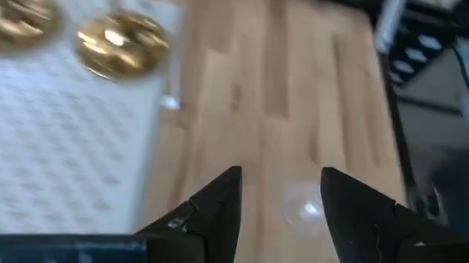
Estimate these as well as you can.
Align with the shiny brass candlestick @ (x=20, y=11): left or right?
Left.
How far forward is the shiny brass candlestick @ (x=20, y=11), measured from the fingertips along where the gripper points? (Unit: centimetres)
11.7cm.
